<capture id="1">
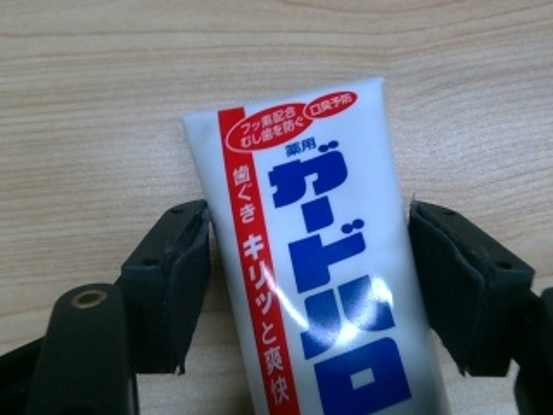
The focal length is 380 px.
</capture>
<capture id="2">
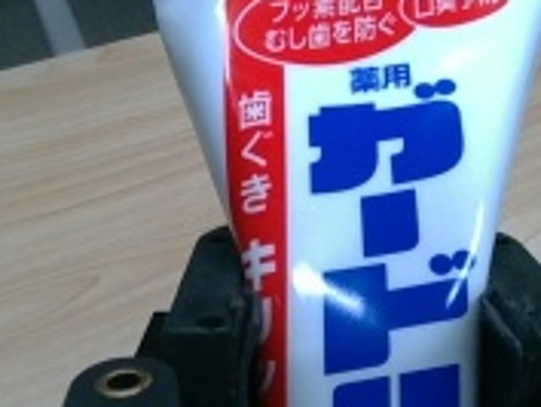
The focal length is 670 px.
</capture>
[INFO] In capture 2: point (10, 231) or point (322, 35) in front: point (322, 35)
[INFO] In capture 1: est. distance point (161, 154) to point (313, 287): 7 centimetres
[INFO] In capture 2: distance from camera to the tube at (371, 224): 8 centimetres
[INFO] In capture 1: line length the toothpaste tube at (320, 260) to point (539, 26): 12 centimetres
